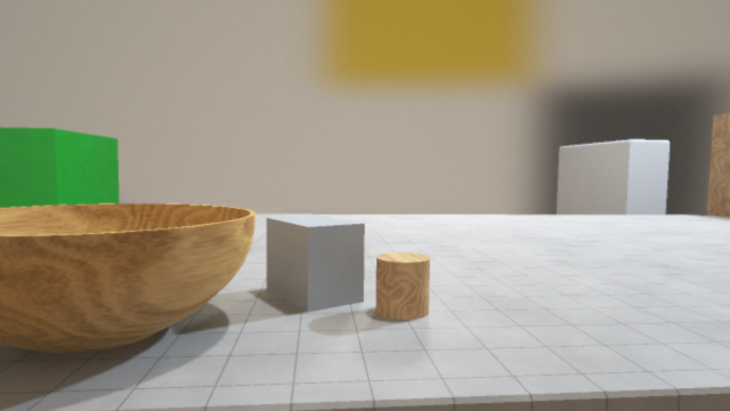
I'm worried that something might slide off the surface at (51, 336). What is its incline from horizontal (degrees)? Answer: around 39°
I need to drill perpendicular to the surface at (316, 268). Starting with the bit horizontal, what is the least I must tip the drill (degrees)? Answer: around 0°
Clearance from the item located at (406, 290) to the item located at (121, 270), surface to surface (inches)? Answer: around 3 inches
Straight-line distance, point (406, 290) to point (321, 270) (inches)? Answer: around 2 inches
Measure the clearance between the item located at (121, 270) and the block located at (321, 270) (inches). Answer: around 1 inch
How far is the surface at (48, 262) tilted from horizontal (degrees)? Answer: around 81°
